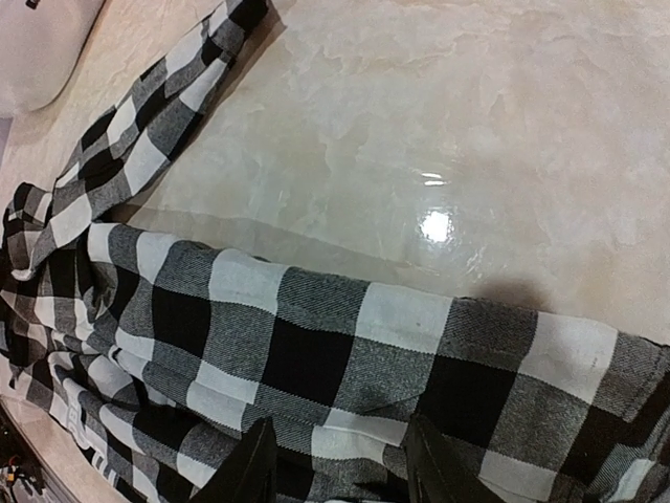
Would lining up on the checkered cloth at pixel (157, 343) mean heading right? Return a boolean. False
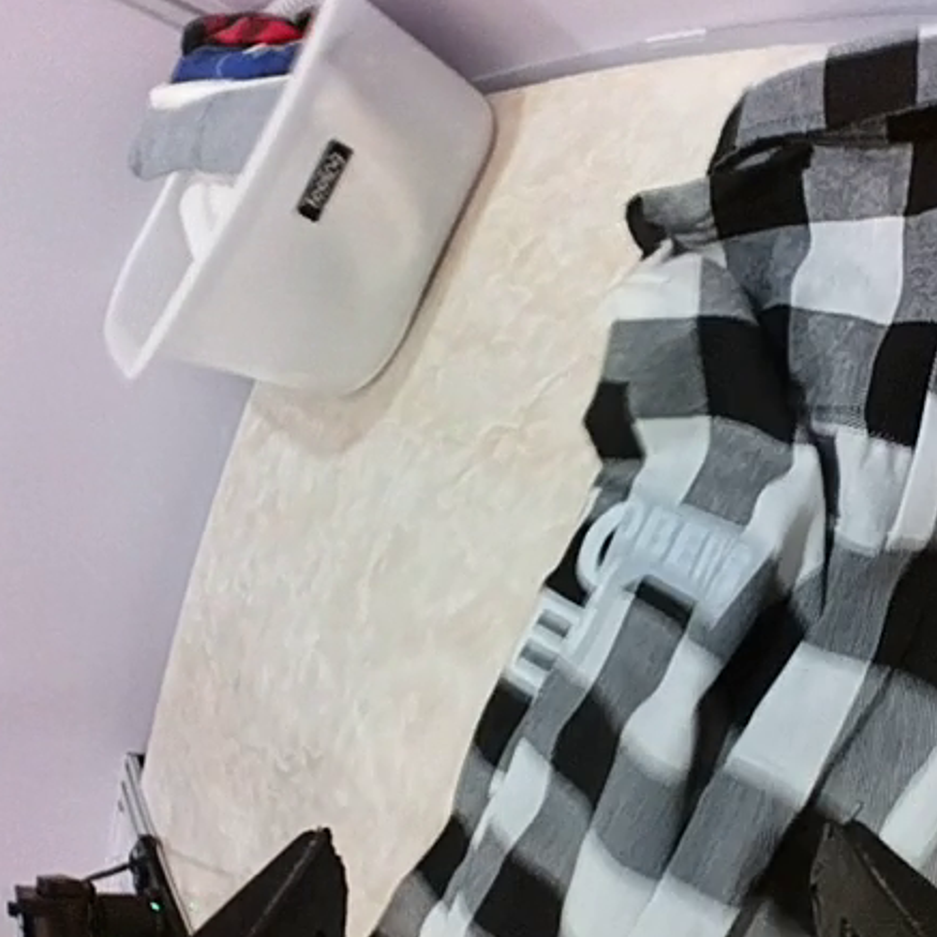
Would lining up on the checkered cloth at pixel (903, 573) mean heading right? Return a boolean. True
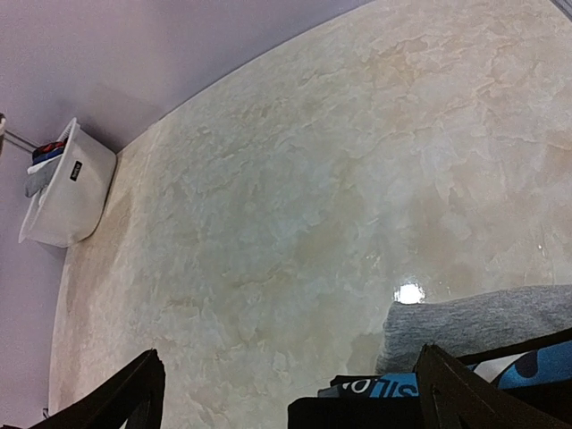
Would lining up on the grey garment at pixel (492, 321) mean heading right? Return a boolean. True
